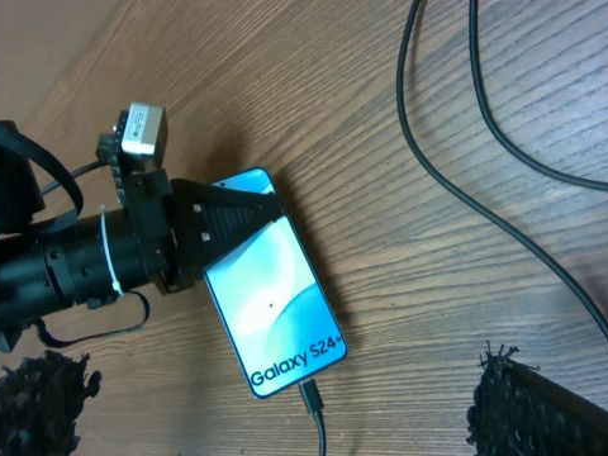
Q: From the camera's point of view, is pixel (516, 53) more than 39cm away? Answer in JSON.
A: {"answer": false}
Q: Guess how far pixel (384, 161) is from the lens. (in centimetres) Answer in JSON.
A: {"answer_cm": 30.2}
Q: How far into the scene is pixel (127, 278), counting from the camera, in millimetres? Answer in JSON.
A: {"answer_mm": 264}
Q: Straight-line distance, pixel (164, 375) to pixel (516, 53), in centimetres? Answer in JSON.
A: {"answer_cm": 45.0}
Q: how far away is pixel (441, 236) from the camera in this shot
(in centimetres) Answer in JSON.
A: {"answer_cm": 28.2}
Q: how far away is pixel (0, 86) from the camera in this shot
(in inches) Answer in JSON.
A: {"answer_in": 21.9}
